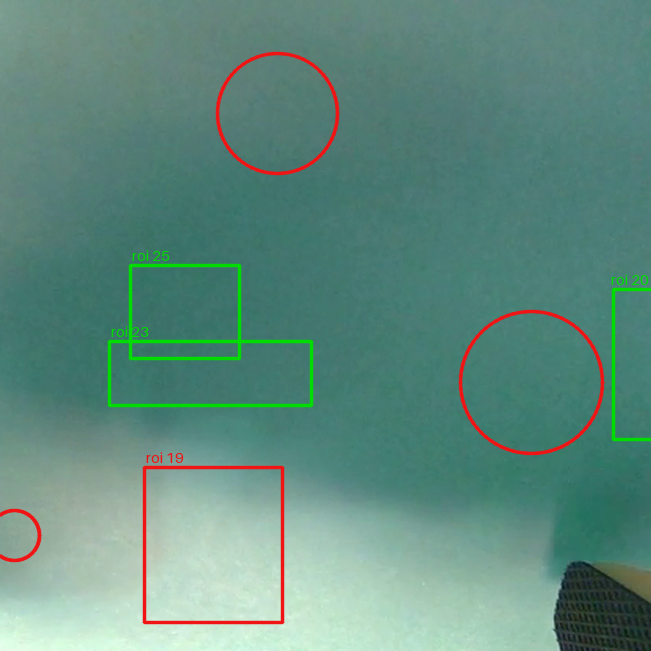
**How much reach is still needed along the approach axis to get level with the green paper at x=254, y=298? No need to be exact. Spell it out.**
eight millimetres

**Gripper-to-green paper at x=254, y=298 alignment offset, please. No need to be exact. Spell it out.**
two millimetres to the left; forty-four millimetres up

